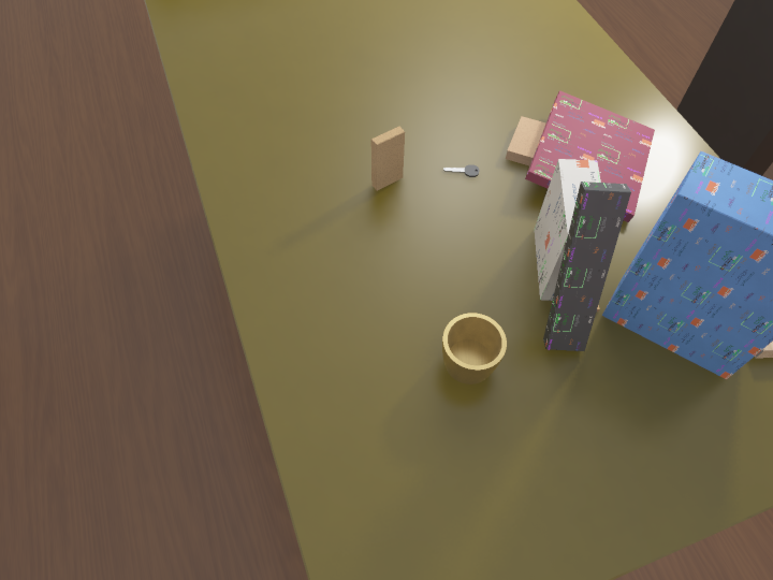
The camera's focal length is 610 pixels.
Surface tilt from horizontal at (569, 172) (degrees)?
0 deg
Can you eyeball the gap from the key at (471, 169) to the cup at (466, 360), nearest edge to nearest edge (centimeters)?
24.6 cm
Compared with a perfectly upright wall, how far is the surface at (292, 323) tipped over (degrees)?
90 deg
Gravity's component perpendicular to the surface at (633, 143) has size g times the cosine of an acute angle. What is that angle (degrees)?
9 deg
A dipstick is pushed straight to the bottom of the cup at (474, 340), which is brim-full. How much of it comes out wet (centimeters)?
4.4 cm
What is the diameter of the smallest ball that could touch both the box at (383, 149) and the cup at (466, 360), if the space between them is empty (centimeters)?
23.7 cm
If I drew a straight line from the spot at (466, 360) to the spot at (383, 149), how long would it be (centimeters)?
28.0 cm
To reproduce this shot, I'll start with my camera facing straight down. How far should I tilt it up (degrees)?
32 deg
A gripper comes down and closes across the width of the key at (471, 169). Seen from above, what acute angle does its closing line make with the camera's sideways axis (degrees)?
86 deg
